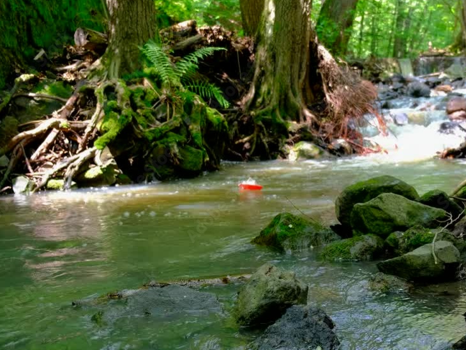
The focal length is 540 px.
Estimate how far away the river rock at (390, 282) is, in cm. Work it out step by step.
Edge pixels: (368, 280), (410, 289)
Actual size ≈ 29.6 cm
Apparent size = √((410 - 368)² + (289 - 280)²) = 43 px
Distance from the camera = focal length · actual size / apparent size = 540 · 29.6 / 43 = 371.7 cm
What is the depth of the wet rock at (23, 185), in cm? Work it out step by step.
Edge pixels: (12, 185), (33, 185)
Actual size ≈ 31.4 cm
Apparent size = 33 - 12 = 21 px
Distance from the camera = focal length · actual size / apparent size = 540 · 31.4 / 21 = 807.4 cm
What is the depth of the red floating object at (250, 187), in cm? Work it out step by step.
Edge pixels: (238, 185), (262, 188)
Actual size ≈ 35.8 cm
Apparent size = √((262 - 238)² + (188 - 185)²) = 24 px
Distance from the camera = focal length · actual size / apparent size = 540 · 35.8 / 24 = 805.5 cm
